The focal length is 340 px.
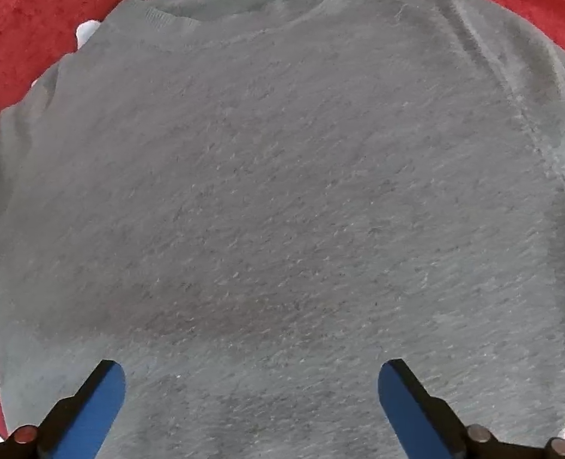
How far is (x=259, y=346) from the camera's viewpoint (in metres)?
0.163

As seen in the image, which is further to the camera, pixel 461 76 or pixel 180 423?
pixel 461 76

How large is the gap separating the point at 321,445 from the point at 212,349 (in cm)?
7.6

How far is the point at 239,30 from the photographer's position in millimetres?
236

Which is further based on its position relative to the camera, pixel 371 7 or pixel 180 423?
pixel 371 7

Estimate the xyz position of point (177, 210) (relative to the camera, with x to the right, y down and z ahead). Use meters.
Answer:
(-0.063, -0.012, 0.196)

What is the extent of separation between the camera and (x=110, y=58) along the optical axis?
0.835 feet

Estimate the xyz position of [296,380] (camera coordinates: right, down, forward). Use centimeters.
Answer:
(0.8, 7.5, 15.6)

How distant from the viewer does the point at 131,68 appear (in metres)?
0.248

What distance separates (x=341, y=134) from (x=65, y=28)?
27.8 centimetres

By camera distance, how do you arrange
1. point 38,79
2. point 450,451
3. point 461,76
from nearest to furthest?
1. point 450,451
2. point 461,76
3. point 38,79

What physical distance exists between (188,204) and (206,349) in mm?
87

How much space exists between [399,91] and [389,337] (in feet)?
0.508

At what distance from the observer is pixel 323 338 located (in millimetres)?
168

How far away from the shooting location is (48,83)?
0.244m

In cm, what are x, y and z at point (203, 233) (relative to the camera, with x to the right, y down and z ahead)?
(-4.5, 0.2, 18.9)

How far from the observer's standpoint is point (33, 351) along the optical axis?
172 millimetres

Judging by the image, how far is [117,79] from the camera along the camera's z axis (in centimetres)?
24.9

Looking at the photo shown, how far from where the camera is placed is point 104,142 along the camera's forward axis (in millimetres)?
233

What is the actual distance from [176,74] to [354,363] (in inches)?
9.48

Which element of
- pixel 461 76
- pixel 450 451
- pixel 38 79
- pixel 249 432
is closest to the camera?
pixel 450 451

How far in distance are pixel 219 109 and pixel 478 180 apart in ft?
0.578

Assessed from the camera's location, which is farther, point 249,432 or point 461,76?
point 461,76
